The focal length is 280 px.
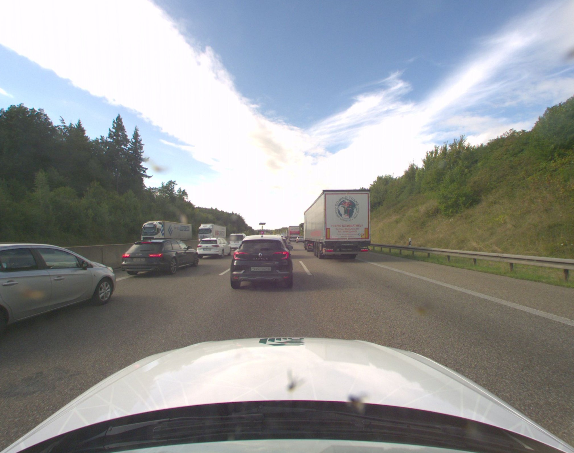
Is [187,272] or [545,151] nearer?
[187,272]

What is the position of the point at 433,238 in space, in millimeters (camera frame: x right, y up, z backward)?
(12314, -1026, -23572)

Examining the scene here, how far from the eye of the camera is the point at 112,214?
5202 cm

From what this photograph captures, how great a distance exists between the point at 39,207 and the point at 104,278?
4041cm

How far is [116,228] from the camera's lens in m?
47.9

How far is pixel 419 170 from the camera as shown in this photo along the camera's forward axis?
165 ft

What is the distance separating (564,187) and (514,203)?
12.3ft

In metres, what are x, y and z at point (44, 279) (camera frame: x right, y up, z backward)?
(-4.31, -0.93, -4.71)

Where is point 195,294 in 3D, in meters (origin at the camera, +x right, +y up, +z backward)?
(-2.41, -1.76, -7.09)

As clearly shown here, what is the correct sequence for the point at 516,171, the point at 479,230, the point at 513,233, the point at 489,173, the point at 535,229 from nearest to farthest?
1. the point at 535,229
2. the point at 513,233
3. the point at 479,230
4. the point at 516,171
5. the point at 489,173

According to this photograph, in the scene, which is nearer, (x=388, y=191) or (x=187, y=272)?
(x=187, y=272)

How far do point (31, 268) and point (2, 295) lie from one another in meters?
0.66

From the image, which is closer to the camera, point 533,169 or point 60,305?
point 60,305

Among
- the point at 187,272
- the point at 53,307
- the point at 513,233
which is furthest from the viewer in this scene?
the point at 513,233

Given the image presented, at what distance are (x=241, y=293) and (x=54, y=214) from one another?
4076 cm

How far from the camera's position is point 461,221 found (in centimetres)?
2374

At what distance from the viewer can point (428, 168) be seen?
159ft

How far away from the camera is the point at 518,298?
6.51m

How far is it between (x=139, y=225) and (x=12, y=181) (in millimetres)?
27006

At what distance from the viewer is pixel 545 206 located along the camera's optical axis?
16.9 m

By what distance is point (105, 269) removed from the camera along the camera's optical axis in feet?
20.3

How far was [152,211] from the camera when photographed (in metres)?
66.2

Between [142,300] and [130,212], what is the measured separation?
5726 cm
